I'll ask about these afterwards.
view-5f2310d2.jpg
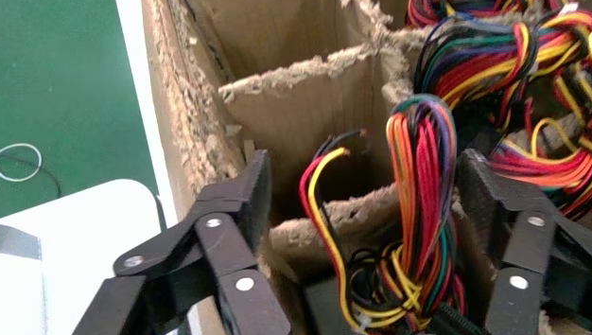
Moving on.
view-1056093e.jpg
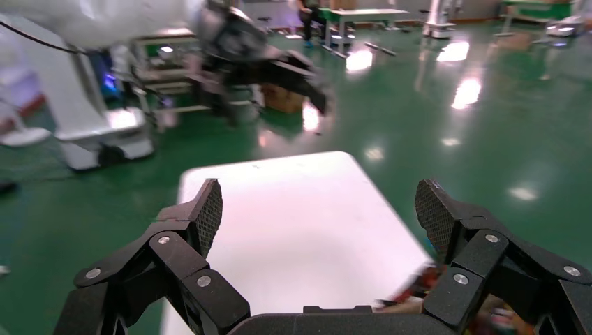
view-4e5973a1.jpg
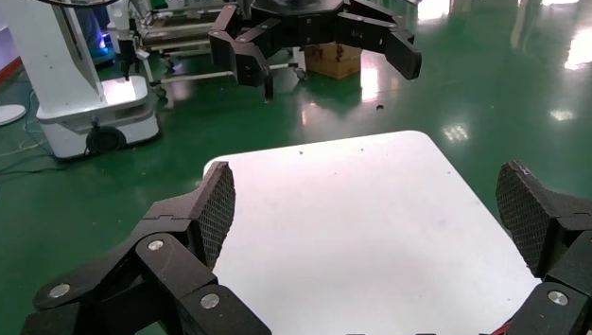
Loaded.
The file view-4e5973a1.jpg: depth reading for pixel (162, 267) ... 97 millimeters
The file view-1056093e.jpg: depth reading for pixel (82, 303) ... 76 millimeters
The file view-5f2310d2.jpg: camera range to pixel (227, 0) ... 288 millimeters
